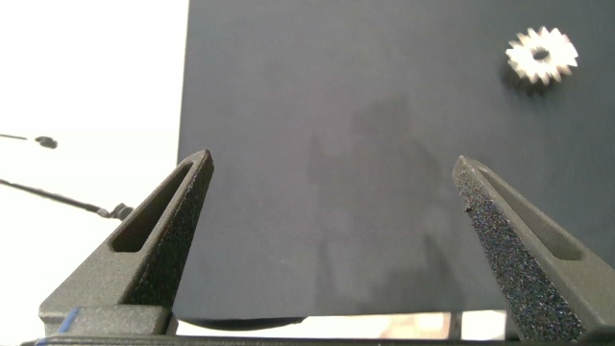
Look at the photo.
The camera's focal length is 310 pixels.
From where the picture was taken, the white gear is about 28 cm away.
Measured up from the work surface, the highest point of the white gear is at 3 cm.
